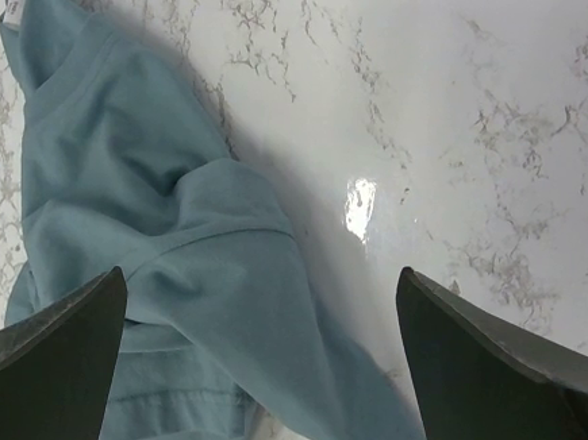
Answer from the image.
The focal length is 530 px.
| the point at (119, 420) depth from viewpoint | 11 inches |
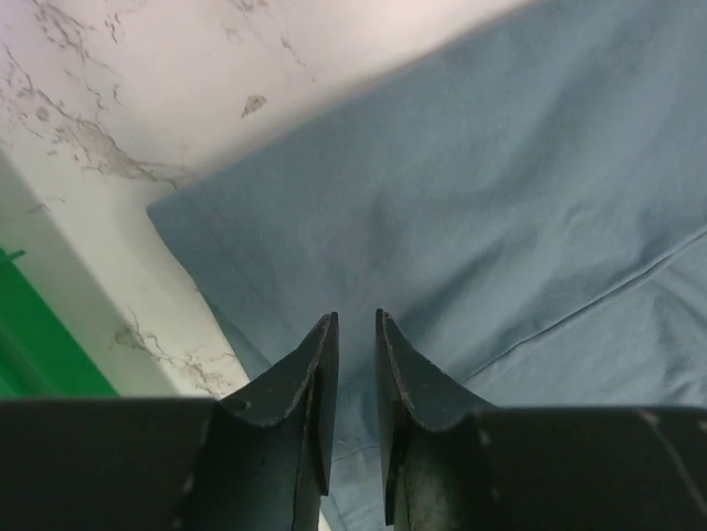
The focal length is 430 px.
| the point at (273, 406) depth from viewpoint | 3 inches |
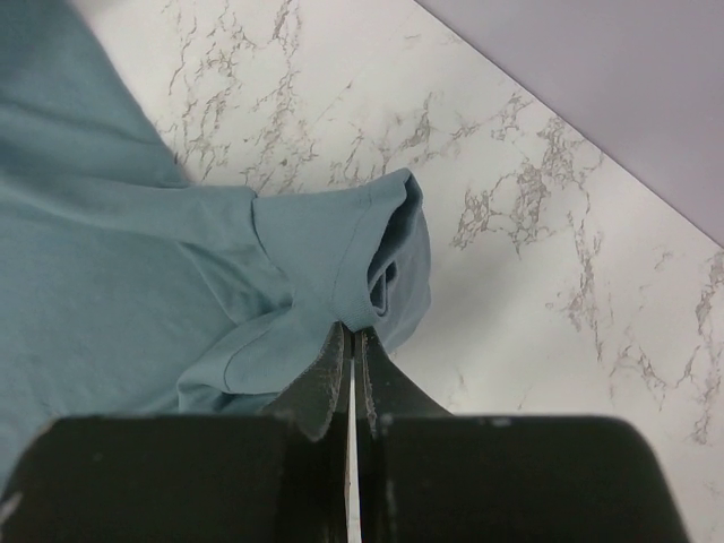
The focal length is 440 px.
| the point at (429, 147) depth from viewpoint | 14 inches |
